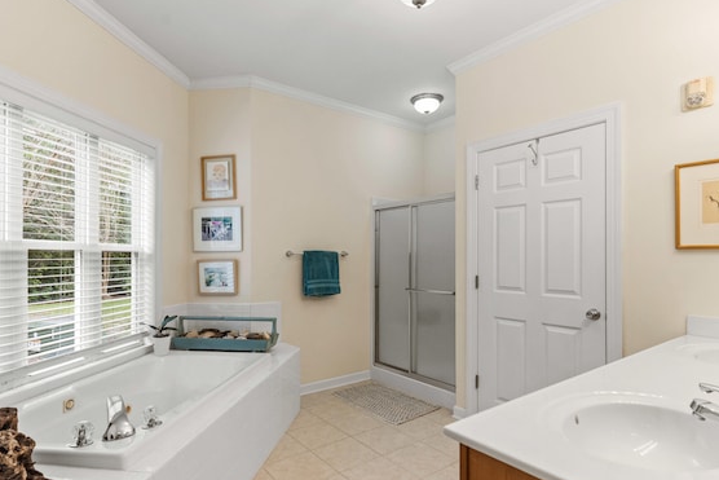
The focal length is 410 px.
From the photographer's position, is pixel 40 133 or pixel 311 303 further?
pixel 311 303

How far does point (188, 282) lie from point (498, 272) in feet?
7.66

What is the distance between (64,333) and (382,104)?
2977 mm

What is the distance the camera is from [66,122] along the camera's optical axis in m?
2.14

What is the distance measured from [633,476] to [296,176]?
10.2ft

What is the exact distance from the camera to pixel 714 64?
1.85m

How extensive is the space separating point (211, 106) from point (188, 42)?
613mm

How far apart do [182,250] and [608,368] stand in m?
2.88

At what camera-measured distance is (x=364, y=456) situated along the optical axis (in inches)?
93.9

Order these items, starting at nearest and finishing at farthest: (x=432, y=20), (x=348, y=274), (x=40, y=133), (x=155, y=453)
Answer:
(x=155, y=453), (x=40, y=133), (x=432, y=20), (x=348, y=274)

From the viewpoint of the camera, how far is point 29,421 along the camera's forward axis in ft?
5.66

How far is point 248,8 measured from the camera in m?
2.33

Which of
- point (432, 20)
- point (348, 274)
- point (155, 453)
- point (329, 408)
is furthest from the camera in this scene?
point (348, 274)

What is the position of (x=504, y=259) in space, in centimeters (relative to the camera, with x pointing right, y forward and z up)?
(93, 263, -13)

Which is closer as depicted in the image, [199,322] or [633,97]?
[633,97]

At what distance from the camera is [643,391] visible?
43.8 inches

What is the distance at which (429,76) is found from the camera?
319 cm

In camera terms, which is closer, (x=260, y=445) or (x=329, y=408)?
(x=260, y=445)

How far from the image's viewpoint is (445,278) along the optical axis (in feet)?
10.7

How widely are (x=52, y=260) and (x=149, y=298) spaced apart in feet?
2.74

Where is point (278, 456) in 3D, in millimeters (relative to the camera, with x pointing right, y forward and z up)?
(-481, 2374, -1281)

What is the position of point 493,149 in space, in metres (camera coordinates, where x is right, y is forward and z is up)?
(0.88, 2.72, 0.59)

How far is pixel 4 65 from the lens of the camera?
1.79 meters
